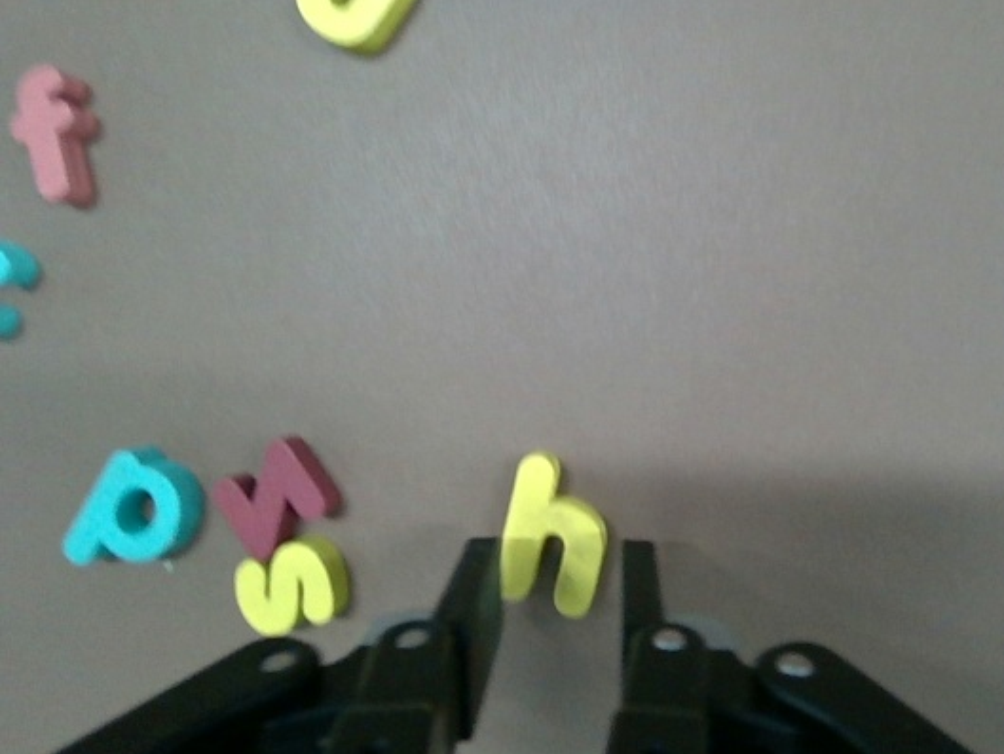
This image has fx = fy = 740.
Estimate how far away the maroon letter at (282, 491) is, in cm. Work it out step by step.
Real size ~ 2.7 cm
Edges: (230, 527), (321, 466)
Apparent size = sqrt((321 - 230)**2 + (527 - 466)**2) = 110 px
Depth = focal length * real size / apparent size = 740 * 2.7 / 110 = 18.2 cm
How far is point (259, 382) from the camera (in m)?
0.185
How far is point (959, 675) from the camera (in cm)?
16.2
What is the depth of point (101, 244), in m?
0.192
